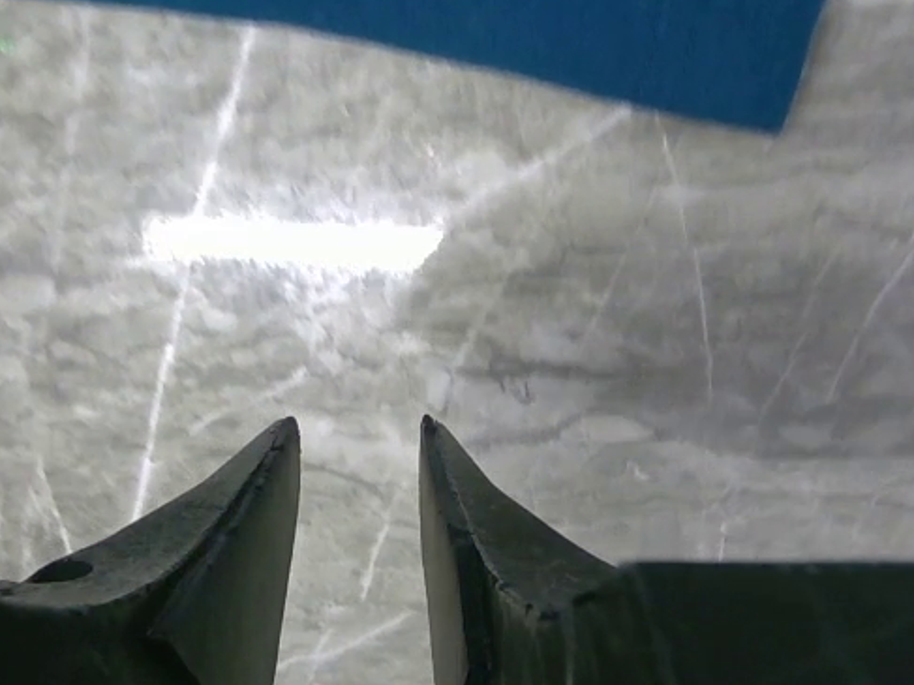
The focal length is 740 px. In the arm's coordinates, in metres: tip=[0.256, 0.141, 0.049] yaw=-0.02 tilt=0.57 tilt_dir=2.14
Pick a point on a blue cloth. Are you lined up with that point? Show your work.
Blue cloth: at (665, 4)
Going straight down, the gripper lands at: (416, 363)
Gap right in the picture ≈ 0.047 m
Gap up in the picture ≈ 0.080 m
Picture right, in the arm's axes = (cos(yaw), sin(yaw)) = (cos(-0.02), sin(-0.02)) = (1.000, -0.020)
Picture up, in the arm's axes = (-sin(yaw), cos(yaw)) = (0.020, 1.000)
Move = gap right × picture right + gap up × picture up = 0.047 × (1.000, -0.020) + 0.080 × (0.020, 1.000) = (0.049, 0.079) m
Goal = tip + move = (0.256, 0.141) + (0.049, 0.079) = (0.305, 0.220) m
Distance to move = √(0.049² + 0.079²) = 0.093 m
Lined up (within 0.02 m)? 0.093 ≥ 0.02, so no
